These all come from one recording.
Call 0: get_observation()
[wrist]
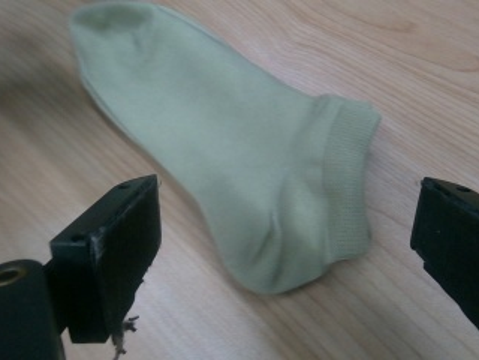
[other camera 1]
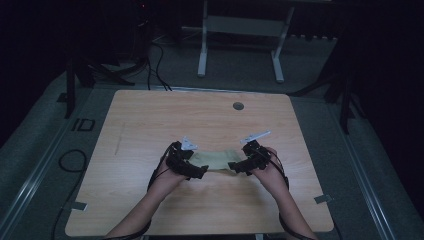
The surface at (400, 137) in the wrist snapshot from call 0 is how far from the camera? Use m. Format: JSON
{"answer_m": 0.160}

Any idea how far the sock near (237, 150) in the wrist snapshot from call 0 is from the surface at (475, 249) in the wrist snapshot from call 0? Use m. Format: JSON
{"answer_m": 0.112}

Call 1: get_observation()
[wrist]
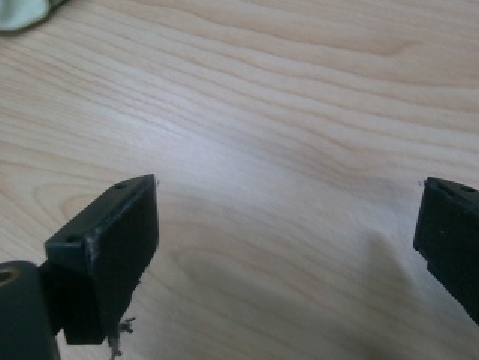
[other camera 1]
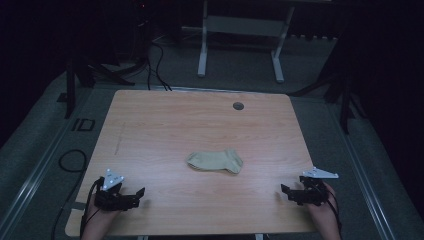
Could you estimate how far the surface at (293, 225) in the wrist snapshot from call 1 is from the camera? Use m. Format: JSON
{"answer_m": 0.118}

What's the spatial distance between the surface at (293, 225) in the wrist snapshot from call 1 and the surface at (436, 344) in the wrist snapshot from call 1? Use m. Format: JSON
{"answer_m": 0.057}

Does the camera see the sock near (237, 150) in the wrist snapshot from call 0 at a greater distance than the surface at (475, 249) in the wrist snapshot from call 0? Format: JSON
{"answer": true}

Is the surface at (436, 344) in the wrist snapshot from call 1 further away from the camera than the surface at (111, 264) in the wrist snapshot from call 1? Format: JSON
{"answer": true}

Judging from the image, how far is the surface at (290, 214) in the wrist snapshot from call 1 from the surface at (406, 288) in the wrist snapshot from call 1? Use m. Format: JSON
{"answer_m": 0.046}

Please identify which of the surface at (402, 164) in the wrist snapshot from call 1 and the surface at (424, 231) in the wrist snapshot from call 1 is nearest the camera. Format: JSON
{"answer": "surface at (424, 231) in the wrist snapshot from call 1"}

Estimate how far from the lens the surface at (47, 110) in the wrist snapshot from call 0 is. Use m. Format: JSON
{"answer_m": 0.202}

